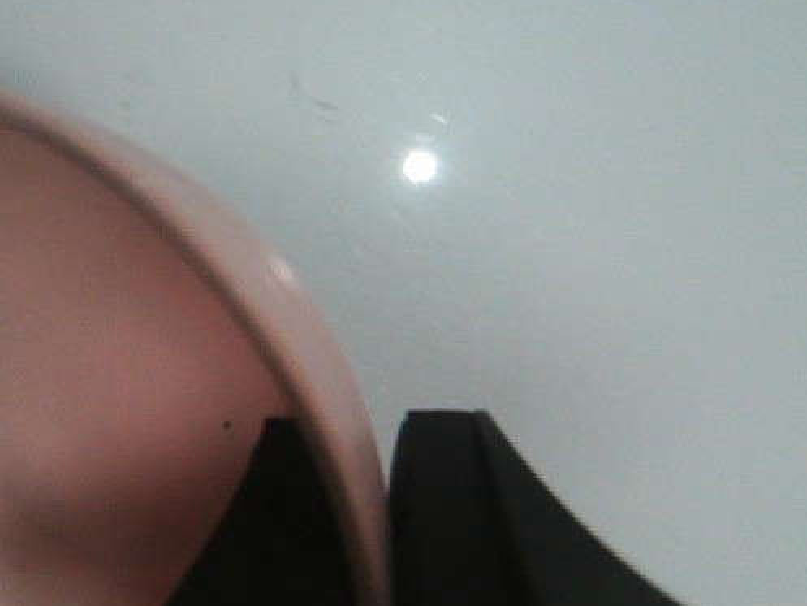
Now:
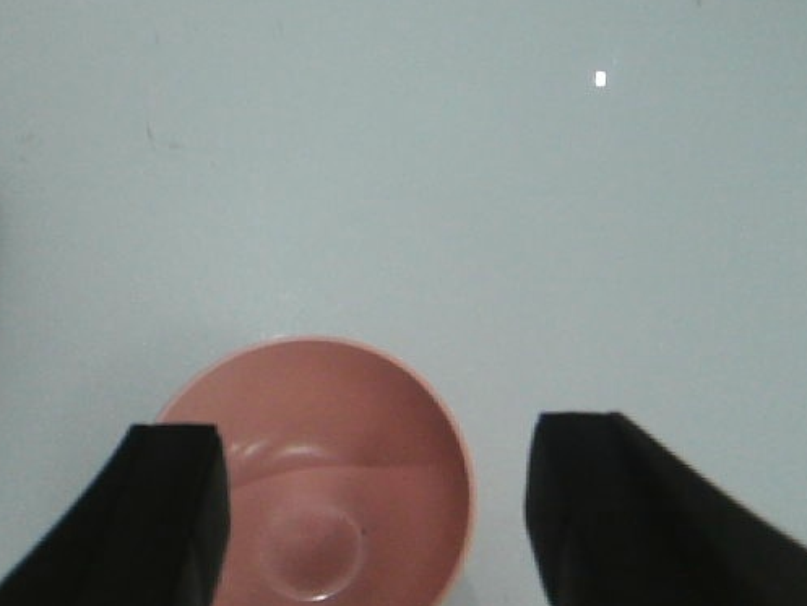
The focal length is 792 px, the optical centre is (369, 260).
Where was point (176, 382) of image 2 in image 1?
hidden
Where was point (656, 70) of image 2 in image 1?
out of view
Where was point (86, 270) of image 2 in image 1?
hidden
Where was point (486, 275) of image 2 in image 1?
[758, 335]
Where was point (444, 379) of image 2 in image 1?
[677, 529]
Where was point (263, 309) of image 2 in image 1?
[401, 359]
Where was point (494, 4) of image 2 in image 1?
out of view
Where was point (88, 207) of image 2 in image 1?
[156, 148]
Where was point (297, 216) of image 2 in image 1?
[461, 193]
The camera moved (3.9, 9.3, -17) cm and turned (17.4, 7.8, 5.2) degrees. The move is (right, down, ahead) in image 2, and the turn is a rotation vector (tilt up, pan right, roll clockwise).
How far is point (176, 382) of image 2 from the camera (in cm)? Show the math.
In image 1: hidden, so can't triangulate
Estimated depth ≈ 40.0 cm
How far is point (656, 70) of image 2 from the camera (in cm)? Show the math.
In image 1: out of view, so can't triangulate
Estimated depth ≈ 56.6 cm
